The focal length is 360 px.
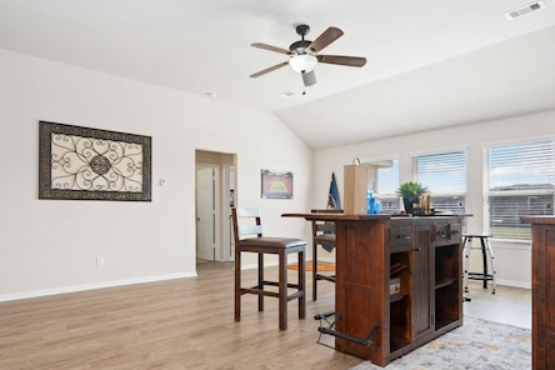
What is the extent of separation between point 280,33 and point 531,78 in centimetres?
296

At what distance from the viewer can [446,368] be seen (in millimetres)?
2156

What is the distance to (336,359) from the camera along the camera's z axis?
2.26 meters

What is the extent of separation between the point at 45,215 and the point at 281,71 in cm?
337

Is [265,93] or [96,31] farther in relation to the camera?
[265,93]

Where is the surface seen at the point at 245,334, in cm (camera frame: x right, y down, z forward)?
(-25, 116, 272)

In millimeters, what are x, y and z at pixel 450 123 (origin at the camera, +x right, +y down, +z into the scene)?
(2565, -901, 5597)

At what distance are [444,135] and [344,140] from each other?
5.83 feet

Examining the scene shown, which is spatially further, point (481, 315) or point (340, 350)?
point (481, 315)

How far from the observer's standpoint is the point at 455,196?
560 cm

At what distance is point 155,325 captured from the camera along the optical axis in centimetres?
292

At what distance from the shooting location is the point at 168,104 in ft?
17.2

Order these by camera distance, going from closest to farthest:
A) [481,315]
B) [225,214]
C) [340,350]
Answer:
[340,350] < [481,315] < [225,214]

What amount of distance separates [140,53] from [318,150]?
4327 millimetres

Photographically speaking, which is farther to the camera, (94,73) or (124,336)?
(94,73)

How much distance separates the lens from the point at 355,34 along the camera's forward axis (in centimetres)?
377

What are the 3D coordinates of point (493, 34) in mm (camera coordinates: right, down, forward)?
(2155, -1498, 3859)

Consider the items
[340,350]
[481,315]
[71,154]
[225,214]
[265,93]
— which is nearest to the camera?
[340,350]

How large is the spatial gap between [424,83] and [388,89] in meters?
0.50

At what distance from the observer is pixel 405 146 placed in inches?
245

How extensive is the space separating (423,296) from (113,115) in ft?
13.7

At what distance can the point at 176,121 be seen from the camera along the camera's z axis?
5.33m

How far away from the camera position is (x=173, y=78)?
486cm
